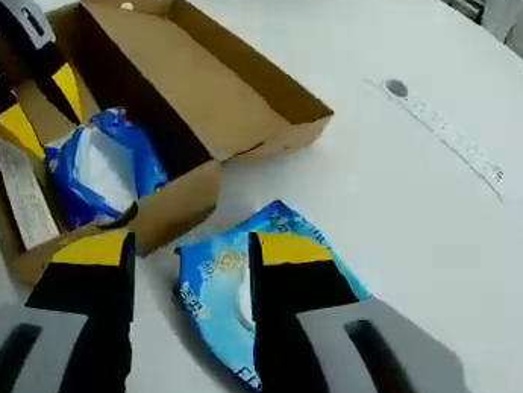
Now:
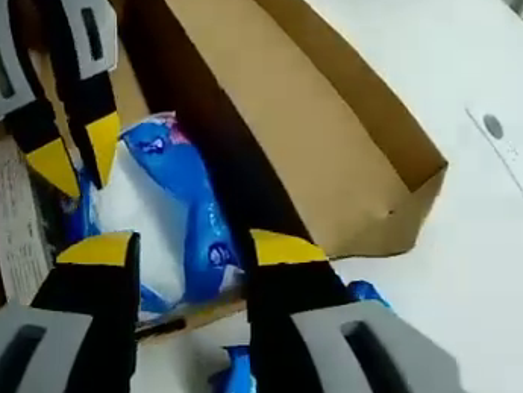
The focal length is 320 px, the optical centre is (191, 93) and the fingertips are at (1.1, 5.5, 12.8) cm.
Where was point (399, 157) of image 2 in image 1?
[289, 112]
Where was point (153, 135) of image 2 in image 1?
[112, 120]
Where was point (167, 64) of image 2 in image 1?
[115, 78]
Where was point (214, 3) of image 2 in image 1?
[143, 29]
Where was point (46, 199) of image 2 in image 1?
[38, 173]
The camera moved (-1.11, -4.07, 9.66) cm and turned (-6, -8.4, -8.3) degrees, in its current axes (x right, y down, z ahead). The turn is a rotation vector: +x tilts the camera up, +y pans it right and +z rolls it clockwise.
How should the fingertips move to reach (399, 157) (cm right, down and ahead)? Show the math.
In image 1: (289, 112)
Lens distortion: too large to triangulate
Depth by eye ≈ 21.5 cm
Right of the camera ≈ 16.8 cm
Down from the camera ≈ 5.1 cm
From the fingertips = (right, down, depth) − fingertips = (16.8, 5.1, 21.5) − (1.1, 5.5, 12.8) = (15.7, -0.4, 8.7) cm
Would closing now pinch that exact spot? no
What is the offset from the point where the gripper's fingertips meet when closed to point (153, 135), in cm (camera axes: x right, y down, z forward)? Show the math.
In image 1: (112, 120)
Lens distortion: small
Without the rotation = (112, 120) rotated by (6, 8.4, 8.3) degrees = (160, 78)
Shift in y = 78 − 135 = -57 px
Pixels from centre = 78 − 93 = -15 px
Depth = (focal length × move down − pixels from centre × move ahead) ÷ shift = (320 × (-4.07) − (-15) × 9.66) ÷ (-57) = (-1302.4 − (-144.9)) ÷ (-57) = -1157.5 ÷ (-57) = 20.3 cm
Right of the camera = (x − centre x) × depth ÷ focal length = (153 − 191) × 20.3 ÷ 320 = -2.4 cm
Down from the camera = (y − centre y) × depth ÷ focal length = (135 − 93) × 20.3 ÷ 320 = 2.7 cm
From the fingertips = (right, down, depth) − fingertips = (-2.4, 2.7, 20.3) − (1.1, 5.5, 12.8) = (-3.5, -2.8, 7.5) cm
Would closing now pinch that exact spot? no
